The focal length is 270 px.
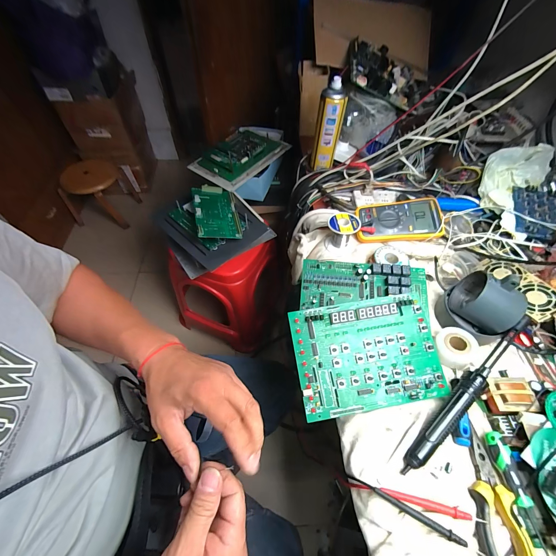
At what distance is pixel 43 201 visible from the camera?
4.069ft

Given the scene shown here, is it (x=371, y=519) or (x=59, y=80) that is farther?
(x=59, y=80)

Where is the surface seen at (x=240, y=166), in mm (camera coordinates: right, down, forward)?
(-124, -364, 873)

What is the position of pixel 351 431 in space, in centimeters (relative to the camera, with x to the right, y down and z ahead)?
(10.9, 22.7, 39.6)

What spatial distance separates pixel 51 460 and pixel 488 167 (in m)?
0.868

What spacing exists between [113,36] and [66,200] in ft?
2.564

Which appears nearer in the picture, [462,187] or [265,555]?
[265,555]

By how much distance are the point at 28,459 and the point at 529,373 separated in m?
0.650

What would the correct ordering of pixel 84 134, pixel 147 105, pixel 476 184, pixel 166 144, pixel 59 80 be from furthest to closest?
1. pixel 166 144
2. pixel 147 105
3. pixel 84 134
4. pixel 59 80
5. pixel 476 184

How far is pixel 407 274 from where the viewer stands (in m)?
0.484

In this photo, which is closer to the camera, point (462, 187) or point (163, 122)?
point (462, 187)

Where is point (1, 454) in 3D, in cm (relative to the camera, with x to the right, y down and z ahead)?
(-21.5, 13.7, 20.8)

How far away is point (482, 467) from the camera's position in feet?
1.145

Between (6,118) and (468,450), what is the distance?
1787mm

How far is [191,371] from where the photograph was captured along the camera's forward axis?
0.926ft

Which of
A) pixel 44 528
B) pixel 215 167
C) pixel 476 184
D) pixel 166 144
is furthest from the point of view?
pixel 166 144

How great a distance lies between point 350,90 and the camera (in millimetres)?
740

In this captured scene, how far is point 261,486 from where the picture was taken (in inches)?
35.08

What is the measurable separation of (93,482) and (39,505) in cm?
4.9

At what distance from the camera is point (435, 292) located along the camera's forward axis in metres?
0.523

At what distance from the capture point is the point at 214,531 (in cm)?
23.9

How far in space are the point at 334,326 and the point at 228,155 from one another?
713 mm

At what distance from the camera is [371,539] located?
1.055 feet
